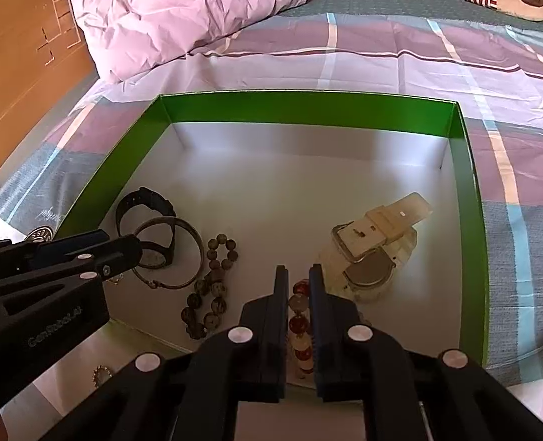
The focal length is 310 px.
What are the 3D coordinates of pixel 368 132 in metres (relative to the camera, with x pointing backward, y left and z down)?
(-0.244, -0.082, -0.074)

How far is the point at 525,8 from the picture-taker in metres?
0.44

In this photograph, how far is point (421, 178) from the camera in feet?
0.81

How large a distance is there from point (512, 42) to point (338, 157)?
1.623ft

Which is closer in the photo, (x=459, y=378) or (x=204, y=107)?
(x=459, y=378)

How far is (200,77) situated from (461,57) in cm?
42.1

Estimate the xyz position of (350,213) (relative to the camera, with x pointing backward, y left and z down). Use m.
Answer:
(-0.242, -0.064, -0.005)

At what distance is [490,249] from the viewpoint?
0.19m

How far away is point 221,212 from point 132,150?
0.10 m

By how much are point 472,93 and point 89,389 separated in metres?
0.52

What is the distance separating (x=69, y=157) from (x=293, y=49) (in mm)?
409

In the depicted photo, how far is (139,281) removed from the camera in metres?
0.24

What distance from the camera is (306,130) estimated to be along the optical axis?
0.26m

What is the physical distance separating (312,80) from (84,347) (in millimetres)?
408

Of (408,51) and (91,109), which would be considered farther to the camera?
(91,109)

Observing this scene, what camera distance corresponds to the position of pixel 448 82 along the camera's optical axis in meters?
0.33

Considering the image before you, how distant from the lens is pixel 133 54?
495 mm

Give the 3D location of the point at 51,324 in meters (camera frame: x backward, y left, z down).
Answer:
(-0.072, 0.067, 0.033)

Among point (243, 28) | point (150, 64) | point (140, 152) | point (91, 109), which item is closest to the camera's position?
point (140, 152)

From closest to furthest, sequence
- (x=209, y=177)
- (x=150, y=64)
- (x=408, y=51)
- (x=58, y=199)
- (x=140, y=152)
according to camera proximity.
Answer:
(x=140, y=152), (x=209, y=177), (x=58, y=199), (x=408, y=51), (x=150, y=64)

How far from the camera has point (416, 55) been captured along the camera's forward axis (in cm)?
38.6

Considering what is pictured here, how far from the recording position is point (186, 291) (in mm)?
231

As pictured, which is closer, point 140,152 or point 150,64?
point 140,152
